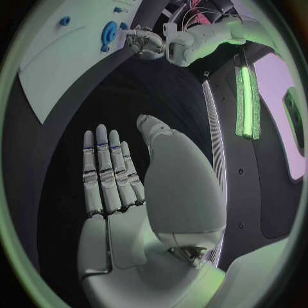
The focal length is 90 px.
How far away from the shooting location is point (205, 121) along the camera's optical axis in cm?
154.4

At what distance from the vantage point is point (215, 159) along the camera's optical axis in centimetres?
133.8

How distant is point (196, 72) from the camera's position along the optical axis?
214.1cm

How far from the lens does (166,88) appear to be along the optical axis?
1.10 metres

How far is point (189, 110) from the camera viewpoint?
1283mm

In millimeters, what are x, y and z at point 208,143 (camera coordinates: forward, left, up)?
(1386, -1033, 159)

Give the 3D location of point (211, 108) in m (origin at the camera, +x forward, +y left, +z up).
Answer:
(1.756, -1.494, 0.914)

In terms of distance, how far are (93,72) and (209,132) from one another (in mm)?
1880

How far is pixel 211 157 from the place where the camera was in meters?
1.37

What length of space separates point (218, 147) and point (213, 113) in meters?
0.78

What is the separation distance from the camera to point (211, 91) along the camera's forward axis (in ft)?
6.26

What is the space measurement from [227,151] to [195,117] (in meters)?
0.77

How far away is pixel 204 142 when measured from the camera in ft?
4.30

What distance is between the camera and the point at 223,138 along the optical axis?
4.331 feet

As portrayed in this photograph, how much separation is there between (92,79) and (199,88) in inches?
104.91

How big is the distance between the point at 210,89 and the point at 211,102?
0.50 meters

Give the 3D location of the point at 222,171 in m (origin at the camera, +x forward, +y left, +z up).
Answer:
(1.177, -1.202, -0.229)

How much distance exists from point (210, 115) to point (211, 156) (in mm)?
926
